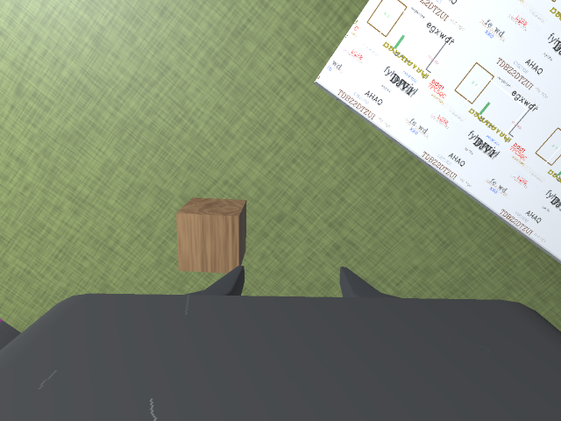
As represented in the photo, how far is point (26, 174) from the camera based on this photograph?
223mm

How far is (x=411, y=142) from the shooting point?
7.48 inches

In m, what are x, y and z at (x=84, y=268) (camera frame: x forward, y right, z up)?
(0.240, -0.128, -0.038)

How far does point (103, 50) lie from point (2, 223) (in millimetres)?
129

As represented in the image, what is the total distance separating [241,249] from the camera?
209 millimetres

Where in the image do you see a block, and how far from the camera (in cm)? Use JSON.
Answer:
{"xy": [211, 235], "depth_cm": 19.5}

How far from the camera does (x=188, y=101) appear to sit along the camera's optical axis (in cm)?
20.8

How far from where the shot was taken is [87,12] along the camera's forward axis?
0.197m

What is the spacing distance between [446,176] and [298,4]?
12.0 cm

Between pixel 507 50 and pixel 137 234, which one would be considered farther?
pixel 137 234

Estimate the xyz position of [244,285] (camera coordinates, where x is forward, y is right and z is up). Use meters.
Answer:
(0.240, -0.023, -0.049)

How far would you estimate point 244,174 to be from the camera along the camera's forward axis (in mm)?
219

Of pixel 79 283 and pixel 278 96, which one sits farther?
pixel 79 283

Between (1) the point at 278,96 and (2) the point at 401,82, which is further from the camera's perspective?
(1) the point at 278,96

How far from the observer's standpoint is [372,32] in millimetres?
176

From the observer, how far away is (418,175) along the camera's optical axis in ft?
0.709

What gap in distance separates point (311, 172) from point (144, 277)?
0.424 feet

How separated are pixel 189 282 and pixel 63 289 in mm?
86
